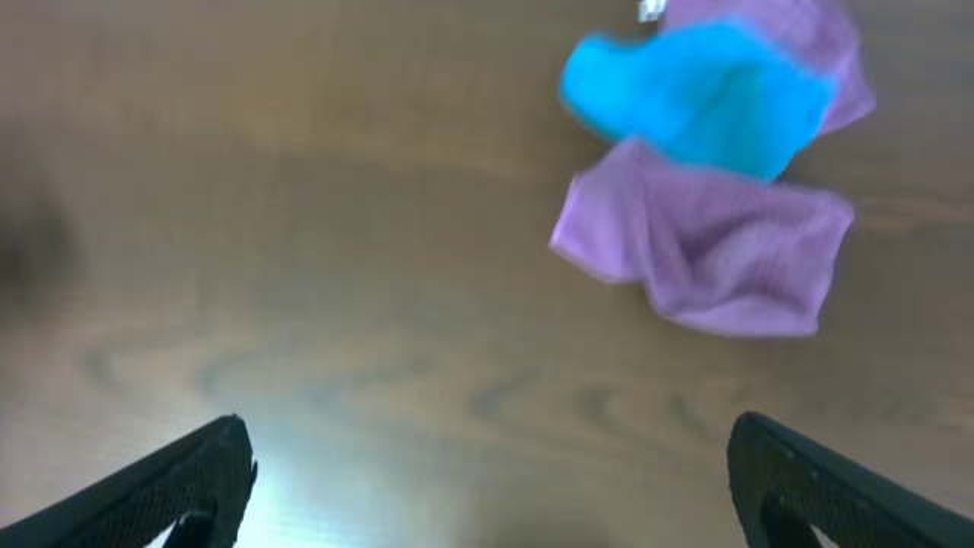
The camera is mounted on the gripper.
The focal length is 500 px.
Q1. Longest visible extent of the cloth near x=725, y=242?
A1. 242 mm

Q2. Hey, how wide's the cloth near x=725, y=242?
A2. 131 mm

Q3. camera to the cloth near x=725, y=242 distance pls
A3. 425 mm

